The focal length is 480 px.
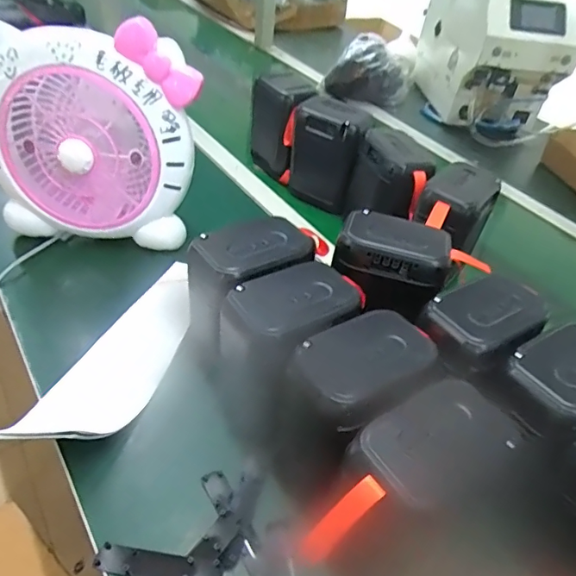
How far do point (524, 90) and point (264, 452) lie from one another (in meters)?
1.034

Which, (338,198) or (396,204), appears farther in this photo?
(338,198)

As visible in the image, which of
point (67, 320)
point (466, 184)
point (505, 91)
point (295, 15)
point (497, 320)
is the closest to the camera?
point (497, 320)

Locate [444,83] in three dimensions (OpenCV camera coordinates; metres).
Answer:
(0.358, -0.467, 1.136)

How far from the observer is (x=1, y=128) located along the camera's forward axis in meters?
0.577

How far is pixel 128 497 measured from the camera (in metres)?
0.416

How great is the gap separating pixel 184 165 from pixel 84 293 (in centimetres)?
25.0

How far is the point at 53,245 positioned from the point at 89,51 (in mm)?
256

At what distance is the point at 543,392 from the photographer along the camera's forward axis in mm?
369

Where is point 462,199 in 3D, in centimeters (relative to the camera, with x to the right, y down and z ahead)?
(21.2, -10.6, 59.2)

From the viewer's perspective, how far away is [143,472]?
0.428 meters

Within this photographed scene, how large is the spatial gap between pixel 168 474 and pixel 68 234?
0.396m

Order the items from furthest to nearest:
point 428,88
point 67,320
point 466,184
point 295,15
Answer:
point 295,15 > point 428,88 > point 67,320 > point 466,184

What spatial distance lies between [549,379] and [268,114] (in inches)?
24.23

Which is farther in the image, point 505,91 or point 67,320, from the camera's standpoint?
point 505,91

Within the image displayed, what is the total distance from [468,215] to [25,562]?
0.854 meters

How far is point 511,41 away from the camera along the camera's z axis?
0.971 m

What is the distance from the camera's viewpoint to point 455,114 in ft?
3.660

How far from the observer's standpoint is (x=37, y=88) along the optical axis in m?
0.593

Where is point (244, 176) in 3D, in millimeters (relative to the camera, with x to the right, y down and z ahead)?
(-77, -196, 867)

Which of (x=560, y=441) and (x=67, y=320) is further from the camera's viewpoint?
(x=67, y=320)

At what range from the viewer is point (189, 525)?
1.357 feet

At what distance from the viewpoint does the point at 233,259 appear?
1.443ft
